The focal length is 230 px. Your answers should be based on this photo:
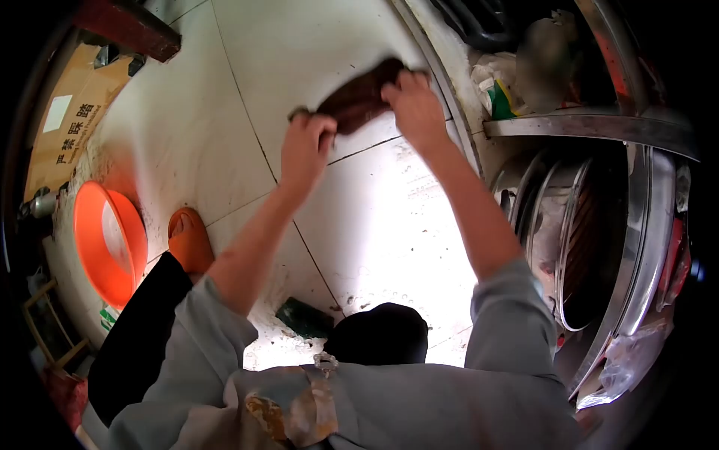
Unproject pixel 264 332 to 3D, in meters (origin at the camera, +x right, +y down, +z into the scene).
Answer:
(-0.239, 0.287, 0.521)

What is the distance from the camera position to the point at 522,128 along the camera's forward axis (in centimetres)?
28.1

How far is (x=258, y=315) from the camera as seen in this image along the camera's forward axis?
50.8 centimetres

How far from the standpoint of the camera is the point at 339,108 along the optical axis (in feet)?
1.06

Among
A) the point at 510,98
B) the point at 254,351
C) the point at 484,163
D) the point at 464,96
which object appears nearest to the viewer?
the point at 510,98

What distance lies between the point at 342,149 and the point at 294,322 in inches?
16.04

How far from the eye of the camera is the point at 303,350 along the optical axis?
0.54 m

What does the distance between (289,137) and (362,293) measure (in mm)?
380

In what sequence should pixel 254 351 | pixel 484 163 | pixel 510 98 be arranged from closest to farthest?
1. pixel 510 98
2. pixel 484 163
3. pixel 254 351

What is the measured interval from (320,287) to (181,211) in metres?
0.36

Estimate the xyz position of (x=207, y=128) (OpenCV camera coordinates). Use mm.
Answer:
(-315, -202, 388)

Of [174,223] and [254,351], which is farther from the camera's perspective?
[254,351]

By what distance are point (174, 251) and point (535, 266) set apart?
2.201 ft

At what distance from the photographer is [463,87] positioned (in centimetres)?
36.1

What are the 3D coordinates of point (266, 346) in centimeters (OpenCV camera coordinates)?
(-24.3, 33.5, 53.1)

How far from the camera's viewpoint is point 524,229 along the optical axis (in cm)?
33.4

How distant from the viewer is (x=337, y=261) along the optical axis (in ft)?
1.65

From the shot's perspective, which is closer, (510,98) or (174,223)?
(510,98)

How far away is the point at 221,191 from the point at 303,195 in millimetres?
255

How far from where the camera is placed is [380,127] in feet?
1.46

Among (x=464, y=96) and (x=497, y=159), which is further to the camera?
(x=497, y=159)

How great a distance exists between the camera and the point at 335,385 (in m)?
0.17

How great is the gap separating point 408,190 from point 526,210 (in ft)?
0.82
